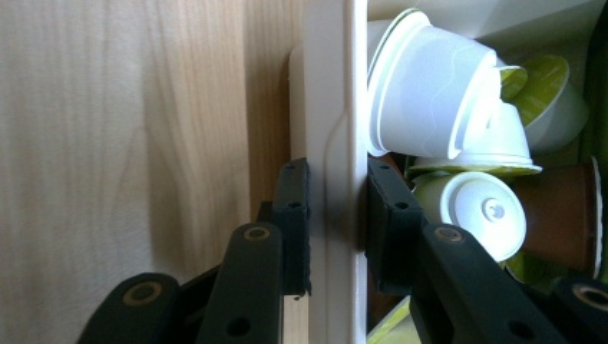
- the surface at 261,85 depth value (centimeters): 14
- the surface at 251,135 distance from lens (centimeters): 14
- deeper object, the surface at 46,106 vs the surface at 182,148: surface at 182,148
- lens-to-surface at 555,244 distance (centimeters): 15
- real distance the surface at 350,102 to the surface at 251,135 (centimeters): 7
